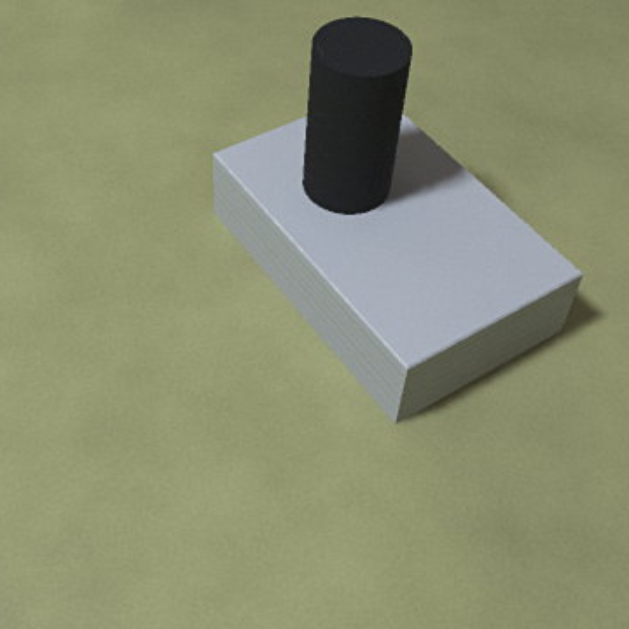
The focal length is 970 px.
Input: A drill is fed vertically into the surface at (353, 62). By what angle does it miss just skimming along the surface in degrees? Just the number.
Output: 90
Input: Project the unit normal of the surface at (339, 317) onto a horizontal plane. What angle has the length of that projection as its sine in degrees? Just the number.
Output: 90
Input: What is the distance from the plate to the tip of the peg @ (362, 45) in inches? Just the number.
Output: 1.7
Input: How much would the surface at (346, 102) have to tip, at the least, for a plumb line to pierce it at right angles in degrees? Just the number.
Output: 90
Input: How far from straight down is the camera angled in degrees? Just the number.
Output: 40
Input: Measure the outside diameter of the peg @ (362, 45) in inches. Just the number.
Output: 0.9
